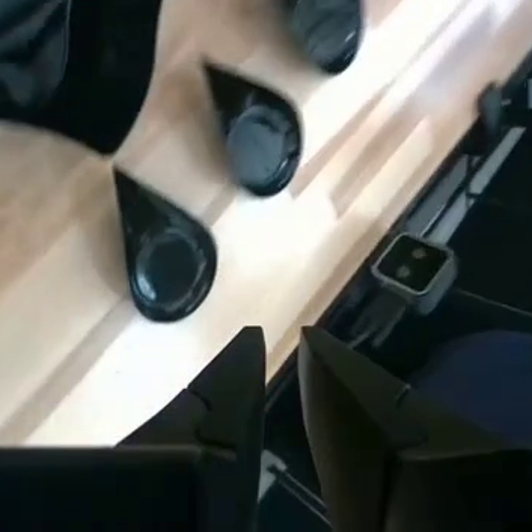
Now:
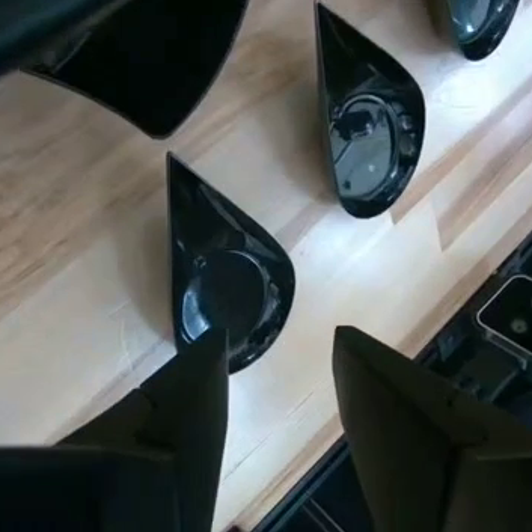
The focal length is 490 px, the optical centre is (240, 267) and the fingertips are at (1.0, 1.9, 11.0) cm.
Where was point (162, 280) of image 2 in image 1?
[118, 254]
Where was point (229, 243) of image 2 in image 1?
[165, 224]
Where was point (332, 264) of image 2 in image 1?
[247, 230]
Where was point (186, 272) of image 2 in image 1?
[135, 247]
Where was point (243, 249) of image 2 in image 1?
[176, 227]
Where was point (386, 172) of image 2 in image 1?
[278, 164]
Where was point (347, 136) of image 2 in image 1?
[242, 143]
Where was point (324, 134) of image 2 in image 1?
[225, 143]
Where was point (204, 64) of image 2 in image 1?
[131, 102]
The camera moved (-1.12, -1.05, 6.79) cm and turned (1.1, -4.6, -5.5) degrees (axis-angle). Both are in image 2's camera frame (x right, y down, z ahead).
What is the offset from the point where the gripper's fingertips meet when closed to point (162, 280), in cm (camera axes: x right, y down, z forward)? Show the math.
In image 1: (118, 254)
Lens distortion: small
With the camera's turn undone = (118, 254) rotated by (-1.1, 4.6, 5.5) degrees = (160, 254)
Disparity in y = 254 - 280 = -26 px
Pixels from centre = 254 - 267 = -13 px
Depth = (focal length * move down - pixels from centre * move ahead) / disparity = (490 * (-1.05) - (-13) * 6.79) / (-26) = (-514.5 - (-88.27)) / (-26) = -426.23 / (-26) = 16.4 cm
Right of the camera = (x - centre x) * depth / focal length = (162 - 240) * 16.4 / 490 = -2.6 cm
Down from the camera = (y - centre y) * depth / focal length = (280 - 267) * 16.4 / 490 = 0.4 cm
From the fingertips = (right, down, depth) - fingertips = (-2.6, 0.4, 16.4) - (1.0, 1.9, 11.0) = (-3.6, -1.5, 5.4) cm
Would the fingertips close on that exact spot? no
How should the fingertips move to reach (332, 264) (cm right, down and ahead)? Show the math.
In image 1: (247, 230)
Lens distortion: small
With the camera's turn undone = (247, 230) rotated by (-1.1, 4.6, 5.5) degrees = (289, 242)
Disparity in x = 289 - 332 = -43 px
Pixels from centre = 289 - 240 = 49 px
Depth = (focal length * move right - pixels from centre * move ahead) / disparity = (490 * (-1.12) - 49 * 6.79) / (-43) = (-548.8 - 332.71) / (-43) = -881.51 / (-43) = 20.5 cm
Right of the camera = (x - centre x) * depth / focal length = (332 - 240) * 20.5 / 490 = 3.8 cm
Down from the camera = (y - centre y) * depth / focal length = (264 - 267) * 20.5 / 490 = -0.1 cm
From the fingertips = (right, down, depth) - fingertips = (3.8, -0.1, 20.5) - (1.0, 1.9, 11.0) = (2.8, -2.0, 9.5) cm
Would the fingertips close on that exact spot? no
